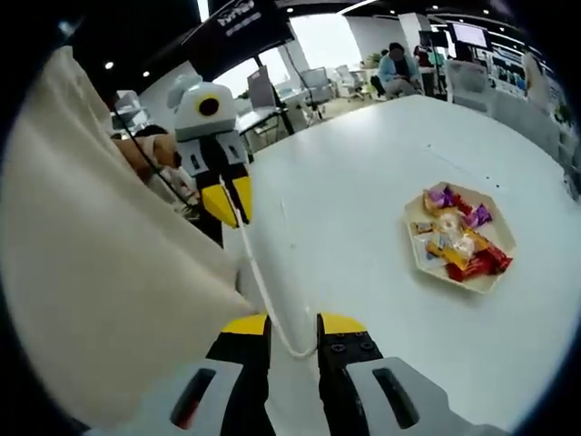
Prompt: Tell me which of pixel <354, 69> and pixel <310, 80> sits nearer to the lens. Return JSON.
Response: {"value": "pixel <310, 80>"}

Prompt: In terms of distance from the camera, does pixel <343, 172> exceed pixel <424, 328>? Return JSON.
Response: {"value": true}

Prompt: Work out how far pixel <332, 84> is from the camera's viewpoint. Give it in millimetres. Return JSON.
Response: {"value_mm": 3738}

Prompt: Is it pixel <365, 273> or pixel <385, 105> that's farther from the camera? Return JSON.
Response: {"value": "pixel <385, 105>"}

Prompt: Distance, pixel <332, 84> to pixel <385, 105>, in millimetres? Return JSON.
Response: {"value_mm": 4197}

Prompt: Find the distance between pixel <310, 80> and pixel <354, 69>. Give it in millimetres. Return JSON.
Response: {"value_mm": 1808}

